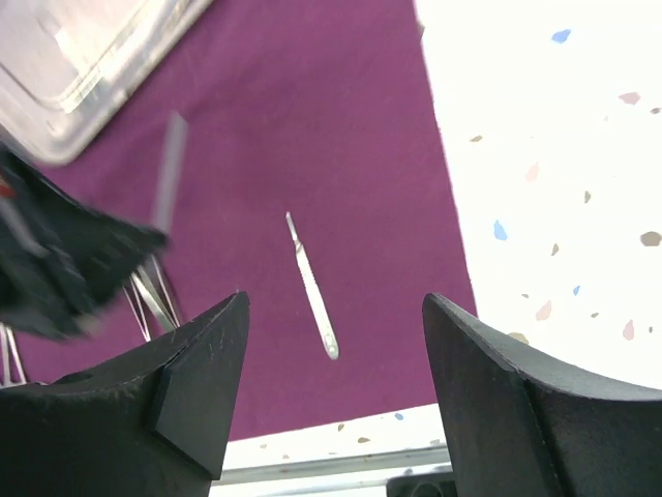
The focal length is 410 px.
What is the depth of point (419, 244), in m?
0.345
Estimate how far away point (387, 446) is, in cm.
38.7
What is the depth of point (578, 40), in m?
0.311
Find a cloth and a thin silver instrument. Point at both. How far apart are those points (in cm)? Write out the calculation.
Cloth: at (302, 95), depth: about 32.8 cm
Thin silver instrument: at (329, 342), depth: about 36.6 cm
Difference in the image plane: about 20.8 cm
Depth difference = 36.6 - 32.8 = 3.8 cm
Straight-line distance = sqrt(difference in the image plane^2 + depth difference^2) = sqrt(20.8^2 + 3.8^2) = 21.1 cm
